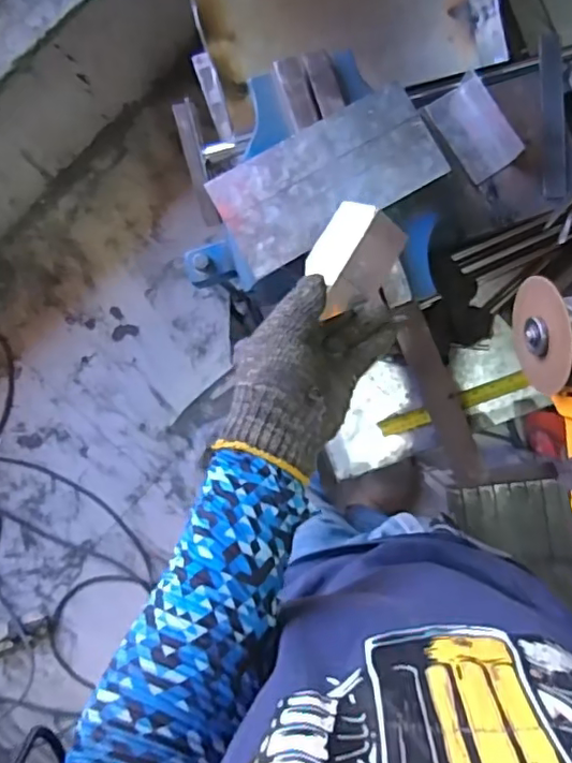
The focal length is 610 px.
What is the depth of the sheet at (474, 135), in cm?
63.8
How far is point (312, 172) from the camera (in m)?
0.557
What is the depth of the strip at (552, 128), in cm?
65.5
